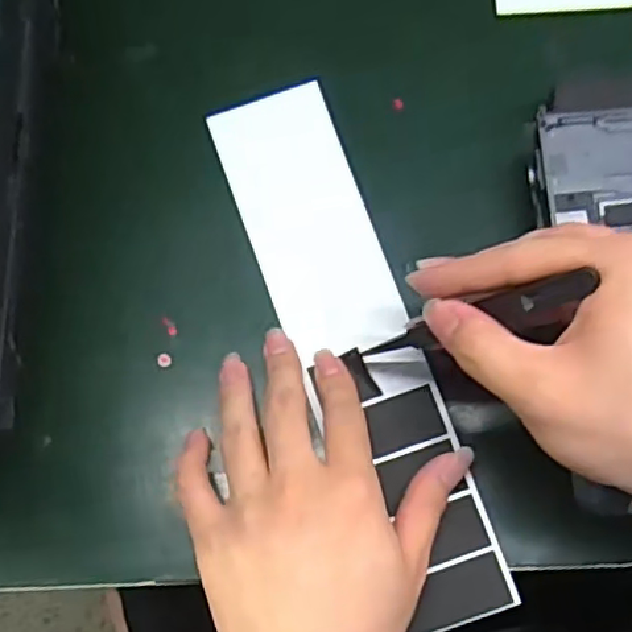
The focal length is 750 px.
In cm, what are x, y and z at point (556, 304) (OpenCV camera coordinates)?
(8.4, -0.2, 26.8)

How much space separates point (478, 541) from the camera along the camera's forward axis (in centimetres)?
31.5

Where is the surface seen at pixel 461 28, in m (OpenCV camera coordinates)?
(0.073, -0.136, 0.412)

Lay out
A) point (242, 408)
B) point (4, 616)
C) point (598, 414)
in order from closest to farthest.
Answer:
point (598, 414)
point (242, 408)
point (4, 616)

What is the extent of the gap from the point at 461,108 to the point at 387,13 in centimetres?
6.8

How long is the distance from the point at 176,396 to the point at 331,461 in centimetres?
9.4

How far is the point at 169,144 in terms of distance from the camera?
38.9cm

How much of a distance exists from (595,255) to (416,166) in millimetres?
135

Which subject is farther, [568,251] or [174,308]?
[174,308]

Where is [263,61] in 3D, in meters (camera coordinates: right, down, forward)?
(-0.026, -0.119, 0.410)

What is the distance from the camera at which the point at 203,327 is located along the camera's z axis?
35.8 centimetres

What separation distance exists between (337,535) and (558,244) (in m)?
0.130

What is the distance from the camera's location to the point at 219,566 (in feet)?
0.907

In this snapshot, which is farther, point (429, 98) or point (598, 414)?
point (429, 98)

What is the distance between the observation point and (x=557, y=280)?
0.876 feet

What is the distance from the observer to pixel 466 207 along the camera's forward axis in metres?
0.363

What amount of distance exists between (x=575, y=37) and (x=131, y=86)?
22.1 centimetres

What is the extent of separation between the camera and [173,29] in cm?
41.5

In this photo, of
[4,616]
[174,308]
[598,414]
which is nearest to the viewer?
[598,414]

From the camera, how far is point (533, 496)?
0.320 meters

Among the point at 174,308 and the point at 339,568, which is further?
the point at 174,308

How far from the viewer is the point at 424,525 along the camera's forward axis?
299mm

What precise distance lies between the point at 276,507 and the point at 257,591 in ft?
0.108
